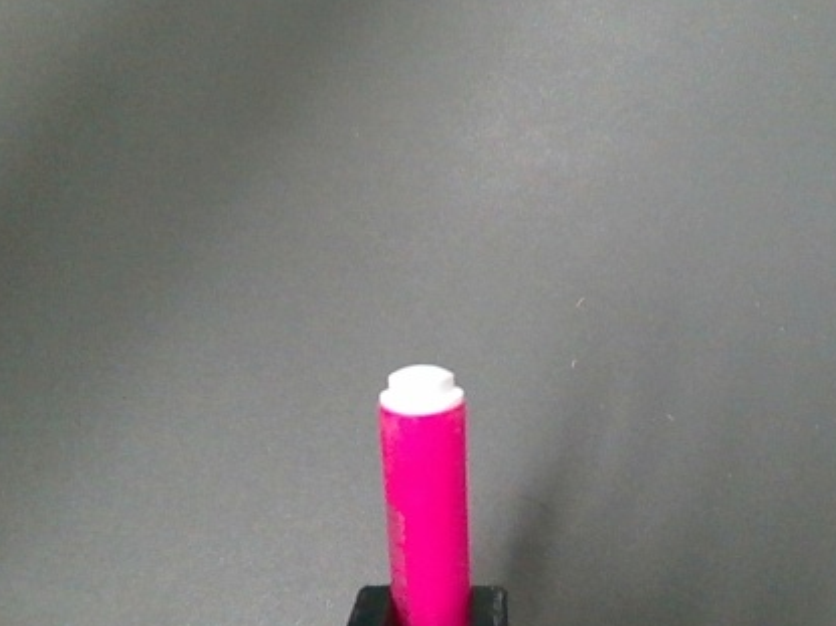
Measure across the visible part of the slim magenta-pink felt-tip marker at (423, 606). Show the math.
Actual span ≈ 1.4 cm
Edges: (393, 607), (468, 606)
Span in pixels = √((468 − 393)² + (607 − 606)²) = 75 px
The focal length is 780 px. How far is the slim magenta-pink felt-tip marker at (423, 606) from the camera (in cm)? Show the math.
Distance from the camera = focal length × actual span / span in pixels = 780 × 1.4 / 75 = 14.6 cm
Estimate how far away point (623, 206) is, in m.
0.312
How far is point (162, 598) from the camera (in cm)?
28.9
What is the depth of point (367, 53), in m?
0.302
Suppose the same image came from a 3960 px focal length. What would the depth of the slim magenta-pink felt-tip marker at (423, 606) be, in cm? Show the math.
Distance from the camera = focal length × actual span / span in pixels = 3960 × 1.4 / 75 = 73.9 cm
